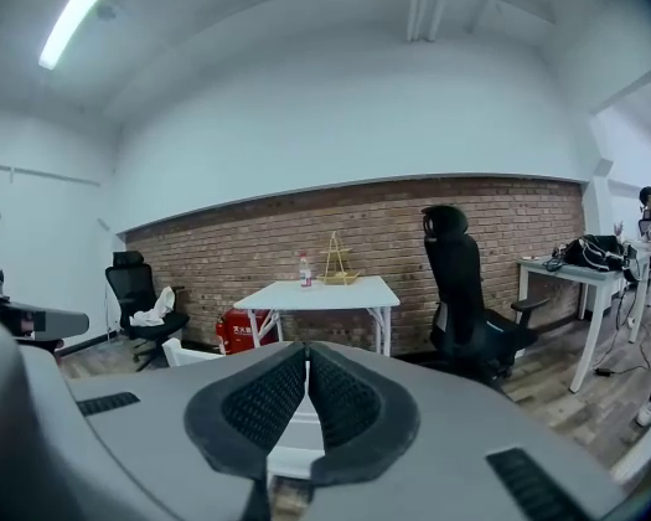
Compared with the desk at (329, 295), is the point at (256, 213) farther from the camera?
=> Yes
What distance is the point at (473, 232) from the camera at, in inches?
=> 48.6
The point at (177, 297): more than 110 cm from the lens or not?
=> Yes
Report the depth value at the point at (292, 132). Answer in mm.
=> 1201
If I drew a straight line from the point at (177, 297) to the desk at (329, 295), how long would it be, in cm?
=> 173.1
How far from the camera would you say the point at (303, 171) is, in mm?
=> 1228
